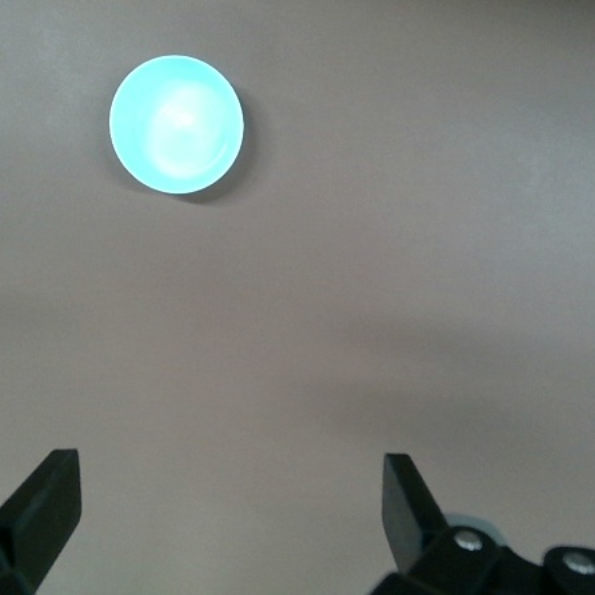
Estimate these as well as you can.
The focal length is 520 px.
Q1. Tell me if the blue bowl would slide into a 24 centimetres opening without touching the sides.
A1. Yes.

